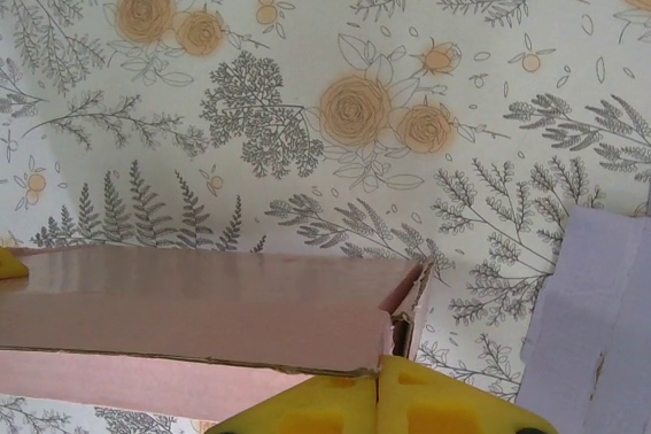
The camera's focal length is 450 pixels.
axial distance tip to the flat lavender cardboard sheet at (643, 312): 0.100m.
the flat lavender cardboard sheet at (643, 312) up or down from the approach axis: Down.
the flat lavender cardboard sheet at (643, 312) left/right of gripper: Right.
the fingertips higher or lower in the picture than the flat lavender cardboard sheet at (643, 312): Lower.
